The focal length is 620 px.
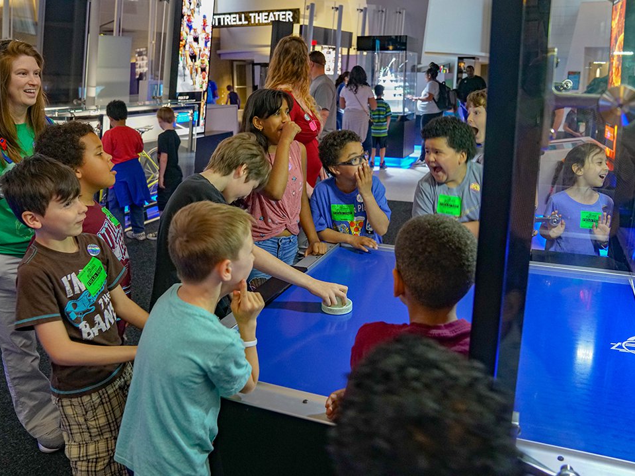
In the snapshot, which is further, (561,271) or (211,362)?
(561,271)

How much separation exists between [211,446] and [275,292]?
2.16 ft

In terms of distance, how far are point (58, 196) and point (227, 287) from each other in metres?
0.57

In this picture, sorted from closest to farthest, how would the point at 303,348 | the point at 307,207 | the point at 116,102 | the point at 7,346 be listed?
the point at 303,348, the point at 7,346, the point at 307,207, the point at 116,102

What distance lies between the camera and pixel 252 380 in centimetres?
123

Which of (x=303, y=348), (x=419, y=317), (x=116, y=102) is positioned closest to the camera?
(x=419, y=317)

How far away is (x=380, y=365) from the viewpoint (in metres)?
0.63

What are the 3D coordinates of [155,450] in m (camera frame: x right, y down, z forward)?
(-0.32, 0.42, 1.24)

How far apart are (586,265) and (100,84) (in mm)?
5084

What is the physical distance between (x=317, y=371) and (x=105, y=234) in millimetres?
870

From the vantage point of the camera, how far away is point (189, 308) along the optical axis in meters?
1.22

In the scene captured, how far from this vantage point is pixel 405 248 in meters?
1.05

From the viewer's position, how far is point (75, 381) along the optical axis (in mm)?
1617

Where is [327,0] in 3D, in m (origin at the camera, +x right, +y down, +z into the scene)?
(0.19, -4.44, 11.59)

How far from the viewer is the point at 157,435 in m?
1.24

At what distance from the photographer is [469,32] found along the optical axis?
926 millimetres

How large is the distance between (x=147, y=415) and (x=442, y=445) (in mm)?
827

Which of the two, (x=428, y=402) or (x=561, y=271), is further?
(x=561, y=271)

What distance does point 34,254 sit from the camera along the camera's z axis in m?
1.56

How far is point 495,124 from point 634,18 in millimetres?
864

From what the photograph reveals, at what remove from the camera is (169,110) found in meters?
5.49

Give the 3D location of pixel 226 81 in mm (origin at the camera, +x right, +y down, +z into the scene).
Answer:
(-2089, -3597, 14296)
